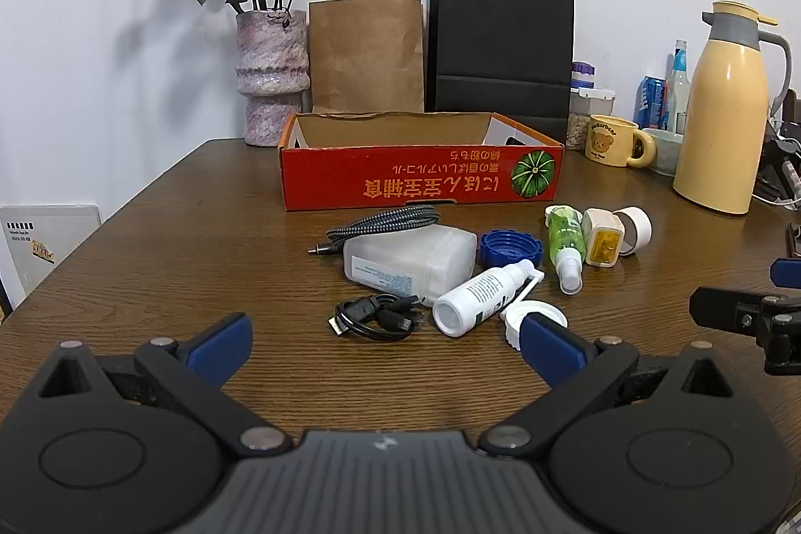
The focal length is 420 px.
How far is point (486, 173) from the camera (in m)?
0.470
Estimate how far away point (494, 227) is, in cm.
42.7
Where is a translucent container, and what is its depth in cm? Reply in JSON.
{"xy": [409, 259], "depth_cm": 29.1}
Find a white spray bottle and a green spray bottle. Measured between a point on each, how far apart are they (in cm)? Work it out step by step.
White spray bottle: at (482, 296), depth ≈ 26.6 cm
Green spray bottle: at (567, 245), depth ≈ 33.4 cm
Offset in the image plane ≈ 9.5 cm
Depth offset = 33.4 − 26.6 = 6.8 cm
Total distance = √(offset in the image plane² + depth offset²) = √(9.5² + 6.8²) = 11.7 cm
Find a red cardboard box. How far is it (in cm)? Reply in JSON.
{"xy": [421, 178], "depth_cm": 46.0}
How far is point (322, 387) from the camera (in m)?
0.223
